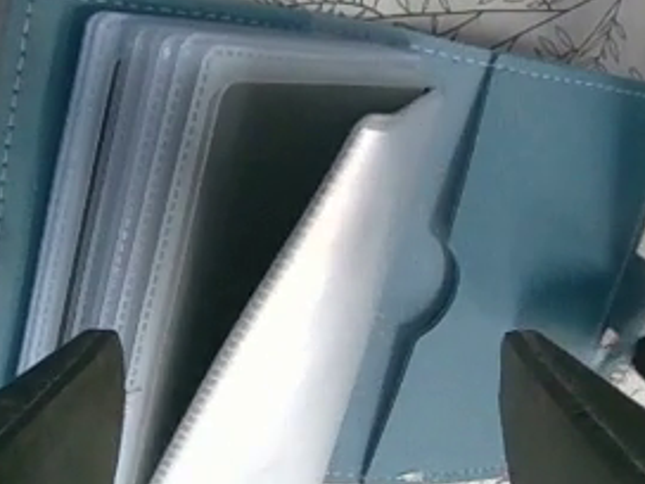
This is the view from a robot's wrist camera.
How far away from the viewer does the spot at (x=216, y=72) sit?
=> 15.9 cm.
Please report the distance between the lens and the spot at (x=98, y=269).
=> 16.8 cm.
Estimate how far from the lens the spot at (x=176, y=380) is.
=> 18.0 cm.
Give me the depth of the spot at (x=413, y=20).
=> 20.5 cm.
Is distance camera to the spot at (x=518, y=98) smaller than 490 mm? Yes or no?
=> Yes.
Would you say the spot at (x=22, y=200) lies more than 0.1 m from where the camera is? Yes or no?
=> Yes.
